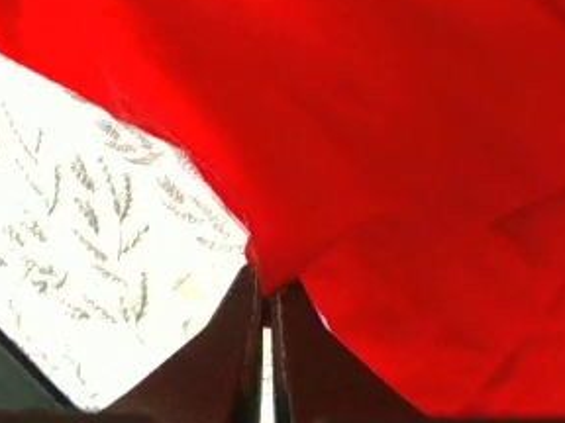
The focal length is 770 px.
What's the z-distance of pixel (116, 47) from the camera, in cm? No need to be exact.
20 centimeters
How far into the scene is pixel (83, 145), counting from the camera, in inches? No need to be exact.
10 inches
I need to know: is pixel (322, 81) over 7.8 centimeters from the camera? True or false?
true
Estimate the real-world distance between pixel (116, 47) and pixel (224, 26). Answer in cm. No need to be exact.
3 centimeters
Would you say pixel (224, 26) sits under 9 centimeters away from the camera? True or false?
false
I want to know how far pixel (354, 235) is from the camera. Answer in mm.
200 millimeters
